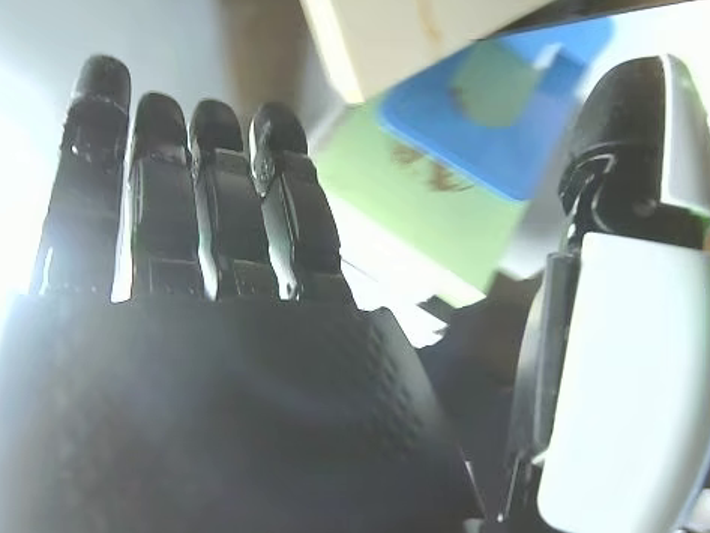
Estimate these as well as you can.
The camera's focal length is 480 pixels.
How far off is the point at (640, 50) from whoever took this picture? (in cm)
39.4 cm.
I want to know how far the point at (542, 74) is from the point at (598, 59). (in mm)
44 mm.
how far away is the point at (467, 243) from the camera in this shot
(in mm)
354 mm.
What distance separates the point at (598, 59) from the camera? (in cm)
40.9 cm.
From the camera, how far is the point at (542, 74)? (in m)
0.425 m.
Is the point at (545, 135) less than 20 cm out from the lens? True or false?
False.
